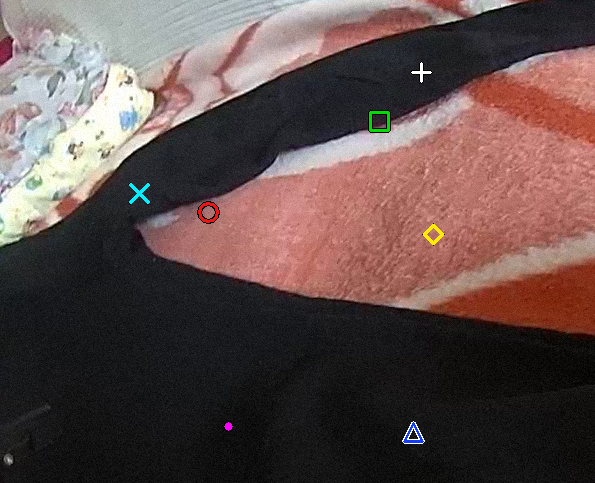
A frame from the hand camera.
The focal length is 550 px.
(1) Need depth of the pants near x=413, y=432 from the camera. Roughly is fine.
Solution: Looks like 0.21 metres.
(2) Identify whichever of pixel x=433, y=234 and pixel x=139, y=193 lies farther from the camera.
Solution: It would be pixel x=139, y=193.
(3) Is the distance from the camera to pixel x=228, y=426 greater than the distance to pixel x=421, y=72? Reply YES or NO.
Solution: NO
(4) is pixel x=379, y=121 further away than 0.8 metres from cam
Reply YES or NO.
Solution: NO
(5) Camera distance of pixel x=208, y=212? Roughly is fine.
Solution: 0.51 metres from the camera.
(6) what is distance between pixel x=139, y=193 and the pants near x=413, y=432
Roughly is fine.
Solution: Close to 0.41 metres.
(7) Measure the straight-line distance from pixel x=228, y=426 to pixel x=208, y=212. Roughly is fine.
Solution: Roughly 0.27 metres in a straight line.
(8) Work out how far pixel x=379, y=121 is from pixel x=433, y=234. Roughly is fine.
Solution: approx 0.18 metres
